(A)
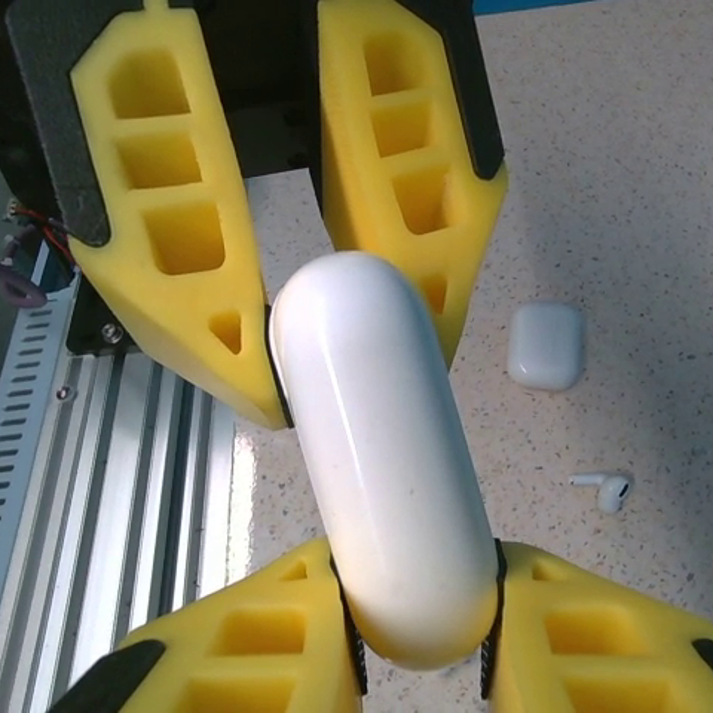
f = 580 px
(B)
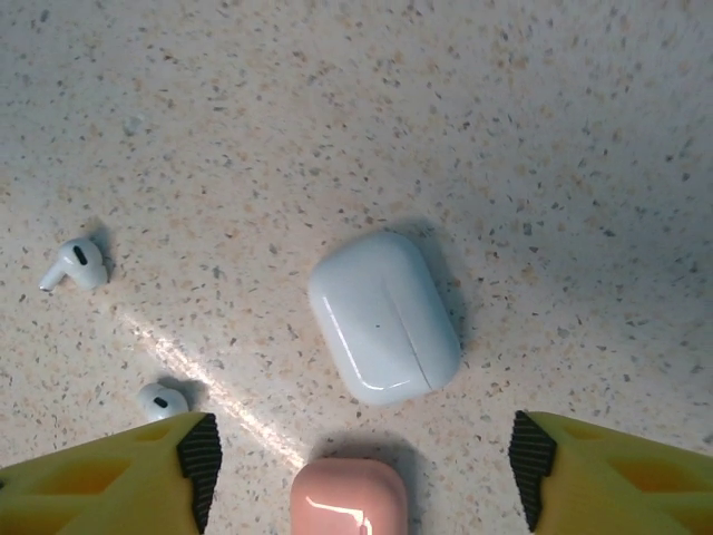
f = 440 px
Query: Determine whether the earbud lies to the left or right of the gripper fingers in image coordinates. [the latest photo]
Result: left
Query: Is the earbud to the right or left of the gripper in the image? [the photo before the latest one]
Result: right
